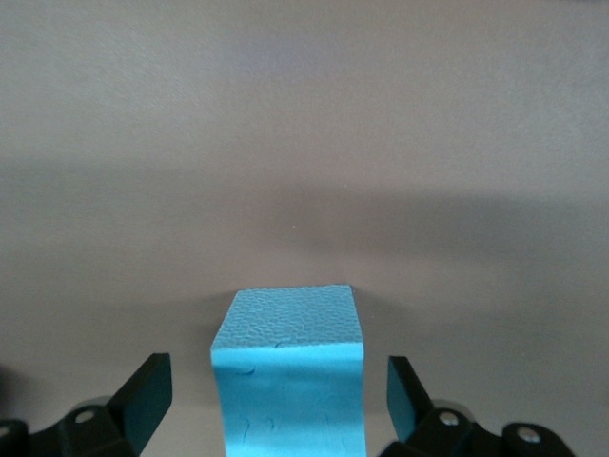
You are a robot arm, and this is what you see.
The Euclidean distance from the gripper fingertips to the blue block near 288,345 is 32 millimetres.
